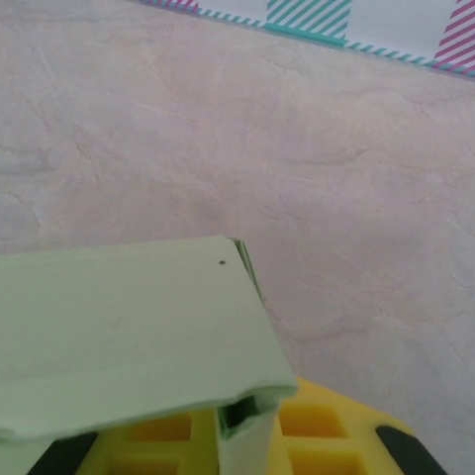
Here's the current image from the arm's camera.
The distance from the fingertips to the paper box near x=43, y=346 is 5 centimetres.
